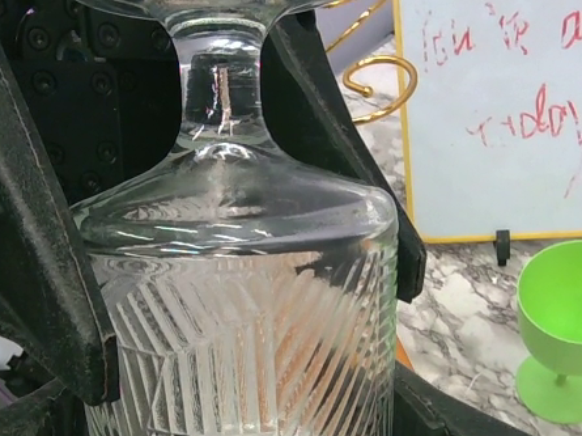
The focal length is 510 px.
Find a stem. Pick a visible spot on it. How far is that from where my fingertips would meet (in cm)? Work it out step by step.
Where the fingertips would meet: pixel (244, 361), depth ≈ 14.9 cm
Stem: pixel (217, 49), depth ≈ 8.9 cm
Ahead = object depth - fingertip depth = 8.9 - 14.9 = -6.0 cm
Right of the fingertips ≈ -0.2 cm
Down from the fingertips ≈ -6.2 cm
Total distance = sqrt(ahead^2 + right^2 + down^2) = sqrt((-6.0)^2 + (-0.2)^2 + (-6.2)^2) = 8.6 cm
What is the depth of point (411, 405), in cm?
9.7
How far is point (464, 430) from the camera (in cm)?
8.4
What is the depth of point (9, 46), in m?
0.131
